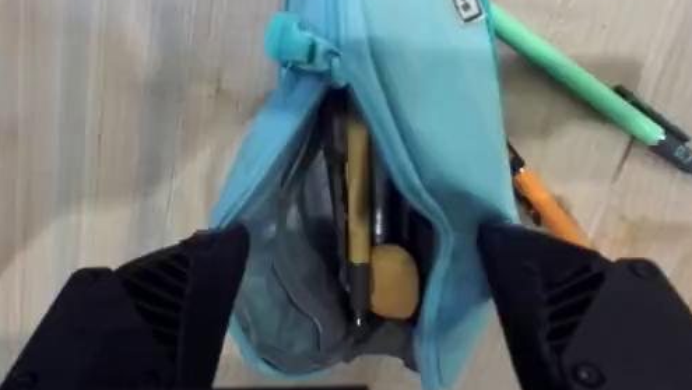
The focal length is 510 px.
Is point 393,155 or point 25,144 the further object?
point 25,144

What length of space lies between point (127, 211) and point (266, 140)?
0.452ft

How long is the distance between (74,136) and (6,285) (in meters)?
0.116

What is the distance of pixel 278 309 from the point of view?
0.732 ft

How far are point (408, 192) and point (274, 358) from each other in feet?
0.309

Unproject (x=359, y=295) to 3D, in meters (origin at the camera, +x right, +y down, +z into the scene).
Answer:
(0.006, 0.043, 0.218)

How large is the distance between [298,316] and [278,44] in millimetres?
115

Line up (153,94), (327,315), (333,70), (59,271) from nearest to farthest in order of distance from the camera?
(333,70), (327,315), (153,94), (59,271)

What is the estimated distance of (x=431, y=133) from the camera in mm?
197

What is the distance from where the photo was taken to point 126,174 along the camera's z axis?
29.3 centimetres

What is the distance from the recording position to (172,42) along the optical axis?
0.878ft

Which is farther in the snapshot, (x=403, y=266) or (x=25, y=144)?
(x=25, y=144)

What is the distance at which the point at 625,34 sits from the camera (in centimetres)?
23.6

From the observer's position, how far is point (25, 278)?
1.062ft

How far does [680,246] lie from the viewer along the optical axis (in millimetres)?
261

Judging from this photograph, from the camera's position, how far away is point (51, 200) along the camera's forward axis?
1.000 feet

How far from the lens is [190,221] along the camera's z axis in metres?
0.296

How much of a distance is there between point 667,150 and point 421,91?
0.133m

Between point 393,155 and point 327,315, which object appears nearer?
point 393,155

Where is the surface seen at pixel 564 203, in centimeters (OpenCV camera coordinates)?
(11.3, 0.4, 26.2)

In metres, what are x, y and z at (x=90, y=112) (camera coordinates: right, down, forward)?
(-0.140, -0.045, 0.285)

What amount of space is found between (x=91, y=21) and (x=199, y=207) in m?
0.111

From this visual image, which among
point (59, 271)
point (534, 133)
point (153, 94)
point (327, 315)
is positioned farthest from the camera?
point (59, 271)
